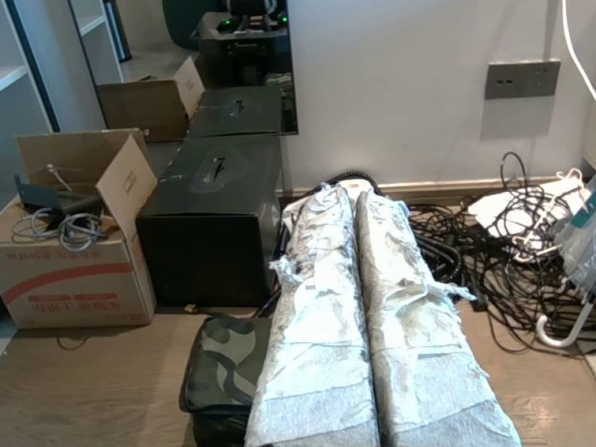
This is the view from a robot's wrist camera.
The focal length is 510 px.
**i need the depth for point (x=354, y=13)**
~1176mm.

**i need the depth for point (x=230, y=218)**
~1010mm.

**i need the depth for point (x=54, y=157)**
~1176mm.

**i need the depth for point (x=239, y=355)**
~791mm.

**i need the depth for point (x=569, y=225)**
~965mm.

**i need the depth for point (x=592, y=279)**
~896mm.

